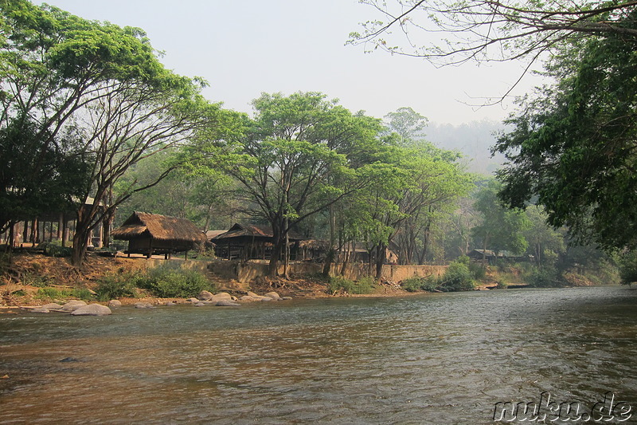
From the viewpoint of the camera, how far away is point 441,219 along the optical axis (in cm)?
4547

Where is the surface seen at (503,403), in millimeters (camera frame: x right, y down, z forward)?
(2121, 2190, 5156)

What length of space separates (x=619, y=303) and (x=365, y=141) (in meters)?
16.7

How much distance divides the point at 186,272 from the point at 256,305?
5.30m

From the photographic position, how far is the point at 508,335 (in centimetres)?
1052

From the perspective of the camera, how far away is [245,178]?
91.0 ft

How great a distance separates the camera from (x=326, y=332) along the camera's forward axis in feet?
37.0

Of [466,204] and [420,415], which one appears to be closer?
[420,415]

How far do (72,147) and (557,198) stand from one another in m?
21.1

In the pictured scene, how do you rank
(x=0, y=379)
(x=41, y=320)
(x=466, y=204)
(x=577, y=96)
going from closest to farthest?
1. (x=0, y=379)
2. (x=577, y=96)
3. (x=41, y=320)
4. (x=466, y=204)

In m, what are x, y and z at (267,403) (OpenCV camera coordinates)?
(-0.58, 2.19, 5.16)

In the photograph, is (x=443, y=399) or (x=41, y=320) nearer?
(x=443, y=399)

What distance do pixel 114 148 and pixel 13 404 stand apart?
17586mm

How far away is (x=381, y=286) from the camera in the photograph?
34.7 meters

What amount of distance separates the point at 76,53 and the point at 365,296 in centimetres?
2181

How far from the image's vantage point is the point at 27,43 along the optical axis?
18.0 meters

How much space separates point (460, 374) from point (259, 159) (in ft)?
71.8

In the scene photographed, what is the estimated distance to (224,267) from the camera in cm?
2788

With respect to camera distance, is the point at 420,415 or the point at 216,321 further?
the point at 216,321

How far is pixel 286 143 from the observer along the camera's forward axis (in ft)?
84.2

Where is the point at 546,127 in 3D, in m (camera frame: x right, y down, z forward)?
(4.43, -1.66, 8.74)

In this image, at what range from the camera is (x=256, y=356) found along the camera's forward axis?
26.5 ft

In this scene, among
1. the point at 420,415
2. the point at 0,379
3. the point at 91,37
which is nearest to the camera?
the point at 420,415
